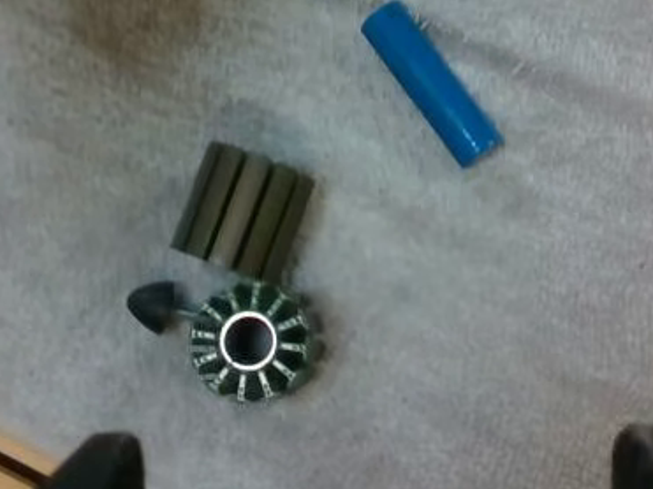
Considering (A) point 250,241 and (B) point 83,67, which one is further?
(B) point 83,67

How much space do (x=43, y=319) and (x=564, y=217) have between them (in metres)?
0.195

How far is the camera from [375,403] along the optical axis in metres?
0.385

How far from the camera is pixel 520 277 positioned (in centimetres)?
38.4

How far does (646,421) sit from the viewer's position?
0.373 metres

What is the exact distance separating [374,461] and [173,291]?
0.312ft

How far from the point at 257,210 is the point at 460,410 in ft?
0.333

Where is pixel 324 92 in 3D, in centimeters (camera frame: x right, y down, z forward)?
(-0.1, -5.7, 39.8)

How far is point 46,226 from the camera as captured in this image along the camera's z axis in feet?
1.326

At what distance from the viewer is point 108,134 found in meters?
0.405

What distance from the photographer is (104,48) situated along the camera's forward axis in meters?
0.408

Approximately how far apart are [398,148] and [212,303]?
0.301ft

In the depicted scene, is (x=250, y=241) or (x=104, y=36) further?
(x=104, y=36)

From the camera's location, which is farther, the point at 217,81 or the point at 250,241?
the point at 217,81

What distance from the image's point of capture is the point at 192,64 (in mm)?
404

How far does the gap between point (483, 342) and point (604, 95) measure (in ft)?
0.325

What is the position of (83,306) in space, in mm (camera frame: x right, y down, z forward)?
(-90, 23, 400)

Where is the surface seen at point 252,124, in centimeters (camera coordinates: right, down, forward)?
(-2.8, -4.5, 39.9)

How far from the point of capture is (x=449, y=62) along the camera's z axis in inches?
15.46

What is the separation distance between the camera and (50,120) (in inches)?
16.07

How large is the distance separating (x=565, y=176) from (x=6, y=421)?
0.732 feet
